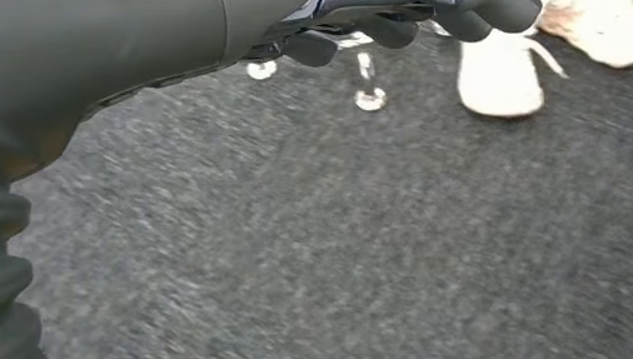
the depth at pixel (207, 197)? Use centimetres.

92 centimetres.

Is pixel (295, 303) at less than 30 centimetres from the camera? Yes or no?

No.

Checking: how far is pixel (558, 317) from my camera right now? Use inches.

28 inches.

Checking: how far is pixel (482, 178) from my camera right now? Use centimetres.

84 centimetres.

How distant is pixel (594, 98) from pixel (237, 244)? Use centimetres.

65 centimetres.

